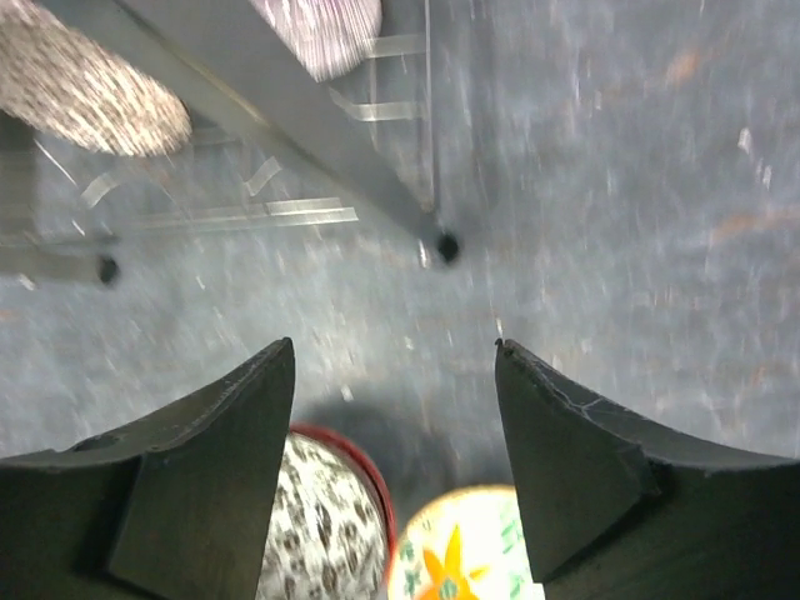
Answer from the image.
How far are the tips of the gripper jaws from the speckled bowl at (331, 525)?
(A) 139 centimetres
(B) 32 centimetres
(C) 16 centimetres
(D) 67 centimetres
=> C
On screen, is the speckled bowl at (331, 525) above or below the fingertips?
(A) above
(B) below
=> B
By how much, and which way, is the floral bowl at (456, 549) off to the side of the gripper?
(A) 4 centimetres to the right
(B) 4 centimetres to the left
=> A
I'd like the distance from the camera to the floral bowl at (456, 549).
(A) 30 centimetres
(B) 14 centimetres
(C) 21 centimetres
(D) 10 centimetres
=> A
